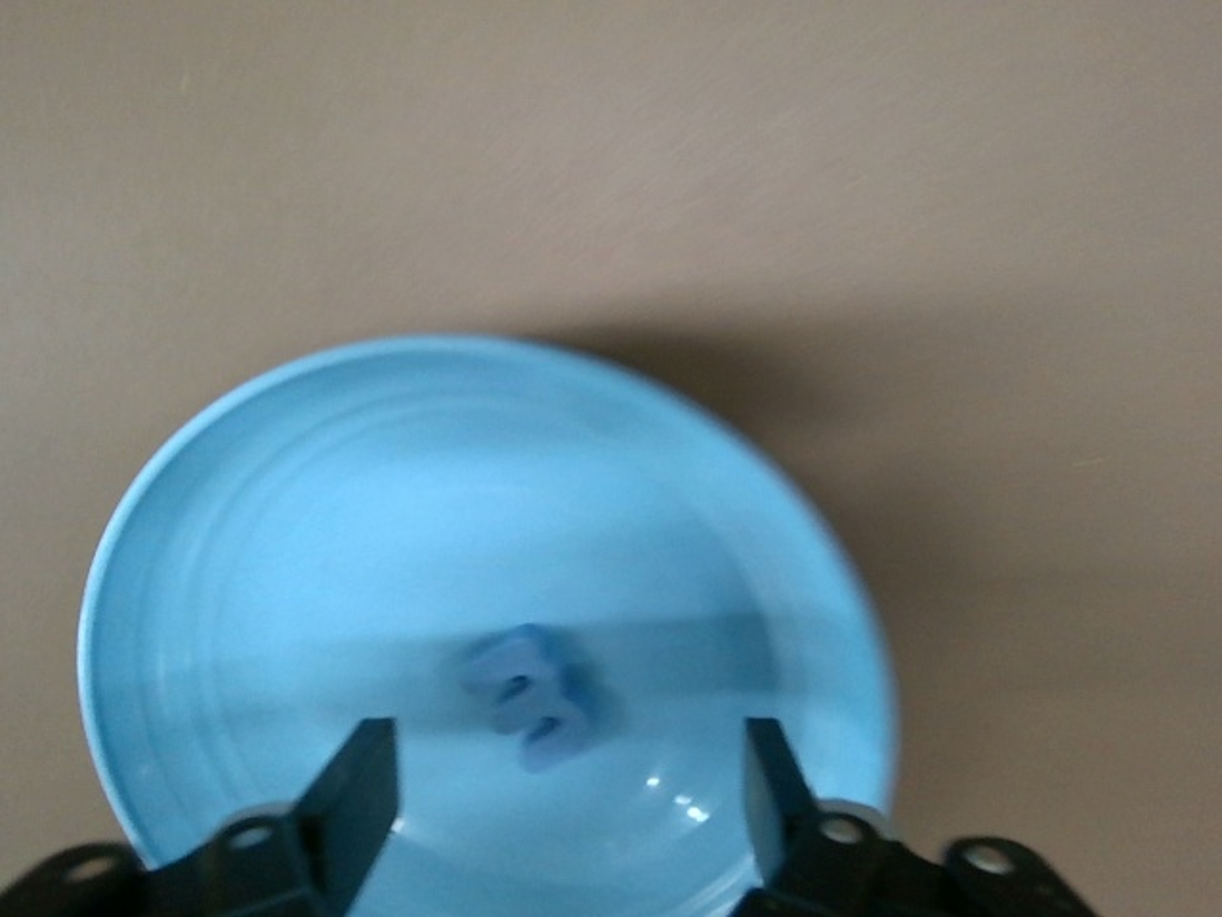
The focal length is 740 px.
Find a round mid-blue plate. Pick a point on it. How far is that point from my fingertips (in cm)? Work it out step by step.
Where the fingertips would meet: pixel (570, 746), depth: about 16.4 cm
Round mid-blue plate: pixel (396, 501), depth: about 18.5 cm
Ahead = object depth - fingertip depth = 18.5 - 16.4 = 2.1 cm
Right of the fingertips: about -4.5 cm
Down from the fingertips: about -5.4 cm
Total distance = sqrt(ahead^2 + right^2 + down^2) = sqrt(2.1^2 + (-4.5)^2 + (-5.4)^2) = 7.3 cm
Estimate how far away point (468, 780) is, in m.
0.20
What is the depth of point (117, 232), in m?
0.18
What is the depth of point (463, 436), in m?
0.18
